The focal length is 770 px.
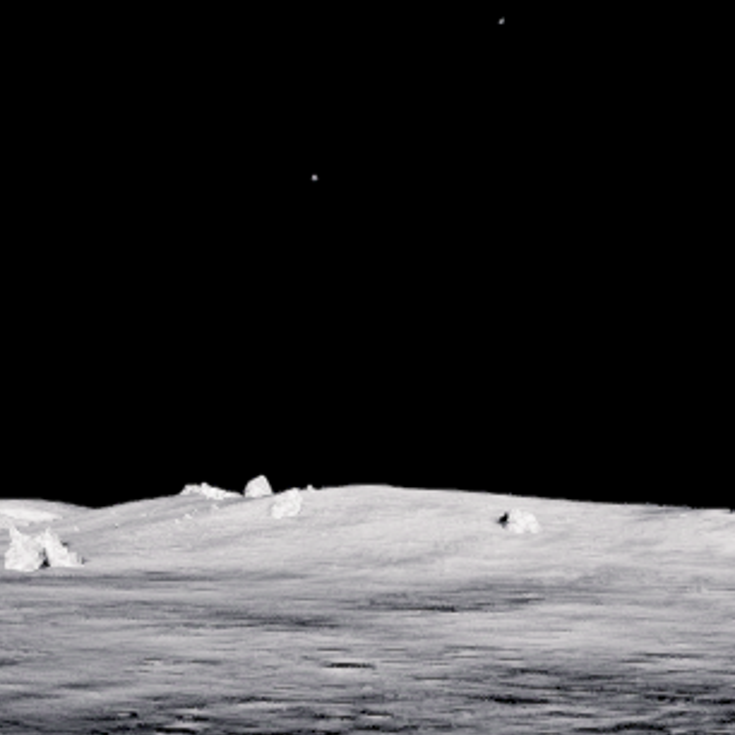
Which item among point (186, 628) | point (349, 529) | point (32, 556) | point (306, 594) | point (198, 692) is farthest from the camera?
point (349, 529)

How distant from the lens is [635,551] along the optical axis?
6609 centimetres

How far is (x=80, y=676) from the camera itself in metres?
20.1

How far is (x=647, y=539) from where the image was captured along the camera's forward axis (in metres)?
71.1

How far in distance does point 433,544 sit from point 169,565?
23285 millimetres

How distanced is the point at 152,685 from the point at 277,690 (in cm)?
330

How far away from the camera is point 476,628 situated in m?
31.7

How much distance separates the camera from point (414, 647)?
2668cm

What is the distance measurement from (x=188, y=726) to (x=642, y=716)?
33.2 ft

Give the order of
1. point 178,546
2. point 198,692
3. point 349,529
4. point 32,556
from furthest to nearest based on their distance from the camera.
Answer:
point 349,529 → point 178,546 → point 32,556 → point 198,692

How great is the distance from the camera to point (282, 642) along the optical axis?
1061 inches

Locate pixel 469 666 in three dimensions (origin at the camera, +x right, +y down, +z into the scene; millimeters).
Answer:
(3131, 9536, 23279)

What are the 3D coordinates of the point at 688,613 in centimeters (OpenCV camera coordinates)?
(1612, 1289, 3874)

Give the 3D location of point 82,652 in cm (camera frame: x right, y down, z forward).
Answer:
(-941, 962, 2405)

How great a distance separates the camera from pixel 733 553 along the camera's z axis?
6553 cm

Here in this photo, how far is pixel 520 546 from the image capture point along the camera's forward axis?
2658 inches

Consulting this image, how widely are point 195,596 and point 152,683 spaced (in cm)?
2343

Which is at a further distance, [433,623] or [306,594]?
[306,594]

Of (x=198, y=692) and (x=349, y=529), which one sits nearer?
(x=198, y=692)

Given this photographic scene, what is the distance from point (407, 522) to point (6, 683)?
5863 cm

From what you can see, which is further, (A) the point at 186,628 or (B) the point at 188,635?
(A) the point at 186,628

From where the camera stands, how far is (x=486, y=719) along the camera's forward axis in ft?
53.7

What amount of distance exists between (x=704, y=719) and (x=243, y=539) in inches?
2275
